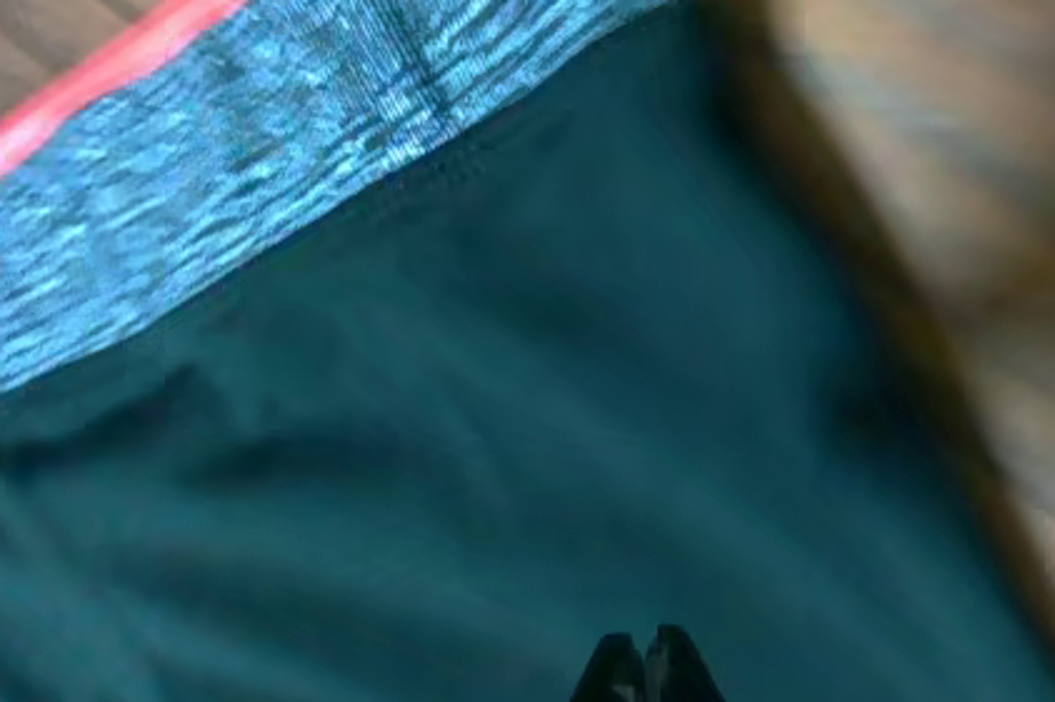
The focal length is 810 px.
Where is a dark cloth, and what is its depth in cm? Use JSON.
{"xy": [473, 450], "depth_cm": 14.6}
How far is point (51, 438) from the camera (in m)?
0.190
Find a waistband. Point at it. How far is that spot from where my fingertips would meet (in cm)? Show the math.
Where the fingertips would meet: pixel (635, 694), depth ≈ 9.5 cm
Waistband: pixel (221, 176), depth ≈ 14.6 cm
Ahead = object depth - fingertip depth = 14.6 - 9.5 = 5.1 cm
Right of the fingertips ≈ -7.5 cm
Down from the fingertips ≈ -7.5 cm
Distance = sqrt(ahead^2 + right^2 + down^2) = sqrt(5.1^2 + (-7.5)^2 + (-7.5)^2) = 11.8 cm
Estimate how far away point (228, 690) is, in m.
0.198
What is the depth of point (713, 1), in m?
0.107
